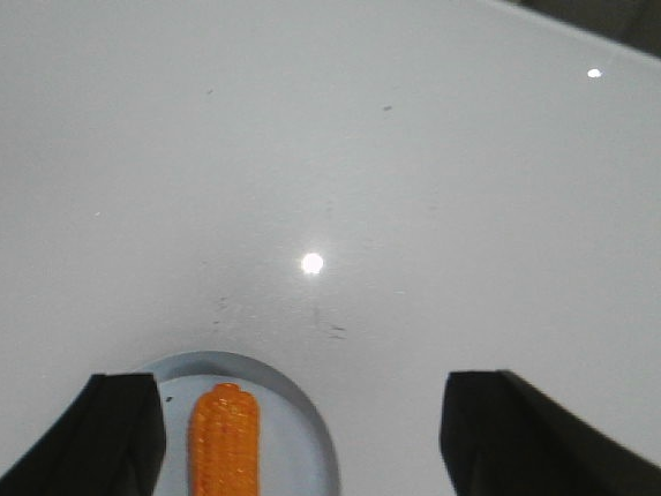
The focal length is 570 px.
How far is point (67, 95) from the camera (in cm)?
51.2
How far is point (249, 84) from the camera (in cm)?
52.5
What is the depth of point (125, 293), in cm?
42.7
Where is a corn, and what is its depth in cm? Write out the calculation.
Position in the image: (224, 426)
Opposite edges: (191, 468), (257, 468)
Apparent span = 257 - 191 = 66 px
True span ~ 4.0 cm
Distance = focal length * true span / apparent span = 570 * 4.0 / 66 = 34.5 cm
